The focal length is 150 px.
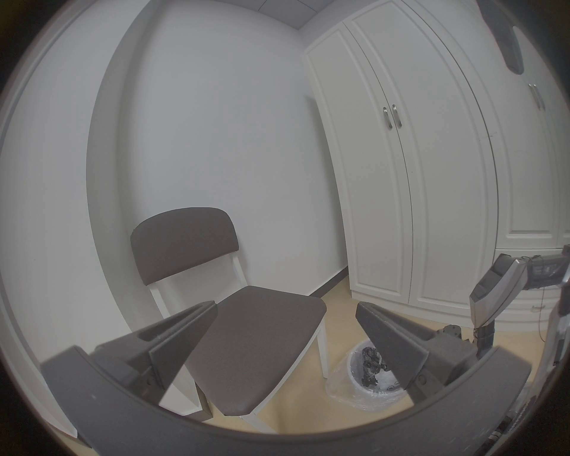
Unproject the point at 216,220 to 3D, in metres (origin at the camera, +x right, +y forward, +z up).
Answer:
(-0.271, 0.568, 0.034)

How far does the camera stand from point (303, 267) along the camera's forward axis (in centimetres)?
100.4

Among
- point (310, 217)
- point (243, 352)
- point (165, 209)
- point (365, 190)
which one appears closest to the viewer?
point (243, 352)

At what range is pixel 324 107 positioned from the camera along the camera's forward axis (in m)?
0.76

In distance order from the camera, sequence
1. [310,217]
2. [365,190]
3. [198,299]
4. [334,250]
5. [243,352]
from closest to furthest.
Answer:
[243,352] < [198,299] < [365,190] < [310,217] < [334,250]

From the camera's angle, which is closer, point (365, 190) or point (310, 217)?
point (365, 190)

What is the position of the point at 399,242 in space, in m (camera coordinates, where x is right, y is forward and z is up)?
(0.569, 0.661, -0.064)

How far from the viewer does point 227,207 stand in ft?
2.30

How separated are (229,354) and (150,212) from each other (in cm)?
59.3

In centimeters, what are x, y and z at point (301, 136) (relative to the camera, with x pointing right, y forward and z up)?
(10.8, 97.9, 65.5)

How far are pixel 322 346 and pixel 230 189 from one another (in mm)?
769

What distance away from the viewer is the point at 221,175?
0.68 meters

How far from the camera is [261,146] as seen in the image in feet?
2.62

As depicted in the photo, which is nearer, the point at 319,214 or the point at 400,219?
the point at 400,219

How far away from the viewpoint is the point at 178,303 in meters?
0.55

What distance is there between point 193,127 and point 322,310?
35.91 inches

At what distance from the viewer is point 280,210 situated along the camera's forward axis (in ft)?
2.90

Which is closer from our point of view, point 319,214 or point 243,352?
point 243,352

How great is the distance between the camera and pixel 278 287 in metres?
0.89

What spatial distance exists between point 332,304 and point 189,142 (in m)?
1.29

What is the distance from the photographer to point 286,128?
2.956ft

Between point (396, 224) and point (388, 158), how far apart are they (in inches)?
12.51

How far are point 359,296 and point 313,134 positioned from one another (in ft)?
4.09
